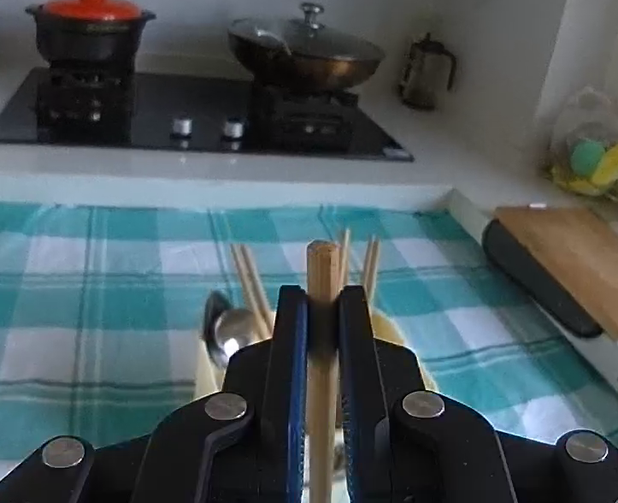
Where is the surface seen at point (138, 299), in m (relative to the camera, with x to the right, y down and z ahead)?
(-0.195, 0.059, 0.584)

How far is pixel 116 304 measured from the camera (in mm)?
569

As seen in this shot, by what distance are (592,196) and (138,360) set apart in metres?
0.867

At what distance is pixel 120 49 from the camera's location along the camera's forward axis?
0.849 m

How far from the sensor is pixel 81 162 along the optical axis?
28.16 inches

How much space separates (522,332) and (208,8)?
3.209 ft

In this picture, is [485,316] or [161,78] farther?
[161,78]

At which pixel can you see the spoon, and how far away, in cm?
(228,328), 39.0 cm

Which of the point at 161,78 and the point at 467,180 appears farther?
the point at 161,78

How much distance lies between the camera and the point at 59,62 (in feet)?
2.674

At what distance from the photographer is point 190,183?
2.426 ft

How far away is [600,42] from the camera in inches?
36.18

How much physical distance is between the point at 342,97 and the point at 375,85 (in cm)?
38.6

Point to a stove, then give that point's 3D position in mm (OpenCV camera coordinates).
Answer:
[194, 123], at (-205, -224, 907)

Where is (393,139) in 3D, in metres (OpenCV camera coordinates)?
(0.171, -0.223, 1.040)

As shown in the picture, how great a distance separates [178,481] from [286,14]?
4.182 feet

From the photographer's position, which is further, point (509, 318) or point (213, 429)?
point (509, 318)

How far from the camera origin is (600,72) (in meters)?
0.958

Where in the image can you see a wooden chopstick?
[320, 457]

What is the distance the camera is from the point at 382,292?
68.8cm

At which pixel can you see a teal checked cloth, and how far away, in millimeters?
[23, 371], 454 millimeters
